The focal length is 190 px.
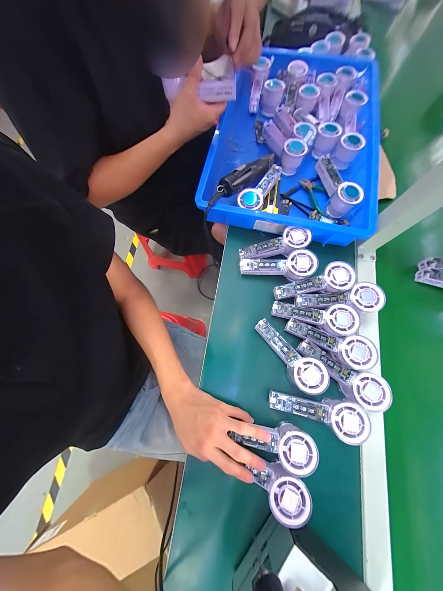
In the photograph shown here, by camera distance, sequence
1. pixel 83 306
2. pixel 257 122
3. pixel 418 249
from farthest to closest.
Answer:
1. pixel 418 249
2. pixel 257 122
3. pixel 83 306

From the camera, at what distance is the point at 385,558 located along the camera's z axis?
30.3 cm

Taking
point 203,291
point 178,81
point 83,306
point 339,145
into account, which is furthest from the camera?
point 203,291

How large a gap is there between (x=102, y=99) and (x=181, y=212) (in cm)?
27.5

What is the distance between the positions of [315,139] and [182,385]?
2.133ft

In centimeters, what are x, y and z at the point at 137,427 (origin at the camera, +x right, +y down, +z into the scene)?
(-20.8, 32.7, 47.2)

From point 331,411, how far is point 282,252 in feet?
1.003

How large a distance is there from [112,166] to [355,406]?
62.9cm

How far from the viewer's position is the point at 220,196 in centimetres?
39.8

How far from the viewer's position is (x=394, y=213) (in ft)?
1.125

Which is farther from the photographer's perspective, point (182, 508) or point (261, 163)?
point (261, 163)

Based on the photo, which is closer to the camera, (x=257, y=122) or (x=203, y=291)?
(x=257, y=122)

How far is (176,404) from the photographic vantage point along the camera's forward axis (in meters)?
0.330

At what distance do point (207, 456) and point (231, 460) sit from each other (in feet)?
0.118

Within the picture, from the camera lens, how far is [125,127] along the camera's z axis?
1.282 ft

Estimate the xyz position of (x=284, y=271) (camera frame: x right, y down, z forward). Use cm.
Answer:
(12.9, -4.9, 38.8)

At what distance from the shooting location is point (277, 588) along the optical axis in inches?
8.04

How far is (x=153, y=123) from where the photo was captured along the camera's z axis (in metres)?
0.396

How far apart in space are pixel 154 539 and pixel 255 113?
1.341 meters

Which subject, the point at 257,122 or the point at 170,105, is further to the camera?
the point at 257,122

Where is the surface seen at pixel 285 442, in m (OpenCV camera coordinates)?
(0.099, 0.226, 0.292)

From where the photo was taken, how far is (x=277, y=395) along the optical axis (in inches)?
13.05

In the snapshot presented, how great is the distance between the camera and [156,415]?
49.7 centimetres
